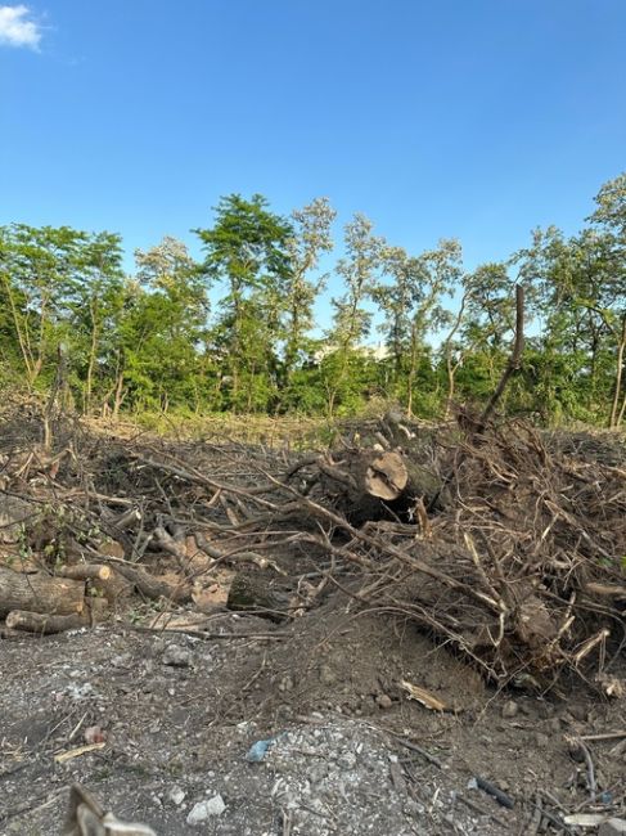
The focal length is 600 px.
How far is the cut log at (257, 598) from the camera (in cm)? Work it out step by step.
Edge pixels: (228, 590), (289, 605)
Physical span ≈ 38.4 cm
Span in pixels = √((289 - 228)² + (605 - 590)²) = 63 px
Distance = focal length × physical span / span in pixels = 600 × 38.4 / 63 = 365.7 cm
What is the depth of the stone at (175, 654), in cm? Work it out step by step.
Edge pixels: (162, 656), (192, 656)
Physical span ≈ 15.1 cm
Span in pixels = 192 - 162 = 30 px
Distance = focal length × physical span / span in pixels = 600 × 15.1 / 30 = 302.0 cm
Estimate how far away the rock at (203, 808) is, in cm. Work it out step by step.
Edge pixels: (186, 819), (224, 802)
Physical span ≈ 14.0 cm
Span in pixels = √((224 - 186)² + (819 - 802)²) = 42 px
Distance = focal length × physical span / span in pixels = 600 × 14.0 / 42 = 200.0 cm
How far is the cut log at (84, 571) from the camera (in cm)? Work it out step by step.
Edge pixels: (57, 570), (113, 573)
Physical span ≈ 36.2 cm
Span in pixels = √((113 - 57)² + (573 - 570)²) = 56 px
Distance = focal length × physical span / span in pixels = 600 × 36.2 / 56 = 387.9 cm
